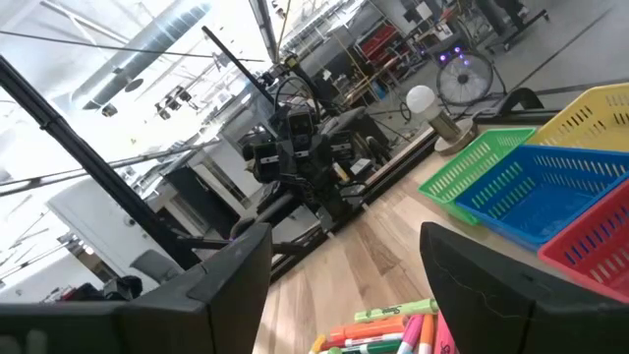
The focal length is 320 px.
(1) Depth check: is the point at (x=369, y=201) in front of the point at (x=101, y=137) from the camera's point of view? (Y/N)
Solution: Y
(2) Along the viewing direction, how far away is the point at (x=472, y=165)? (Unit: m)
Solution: 0.51
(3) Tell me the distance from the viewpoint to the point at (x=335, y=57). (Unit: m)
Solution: 3.74
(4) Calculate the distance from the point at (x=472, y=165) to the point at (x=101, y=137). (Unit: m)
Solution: 4.22
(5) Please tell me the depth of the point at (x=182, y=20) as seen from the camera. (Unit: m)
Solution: 3.35
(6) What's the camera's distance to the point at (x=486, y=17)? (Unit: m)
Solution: 3.59
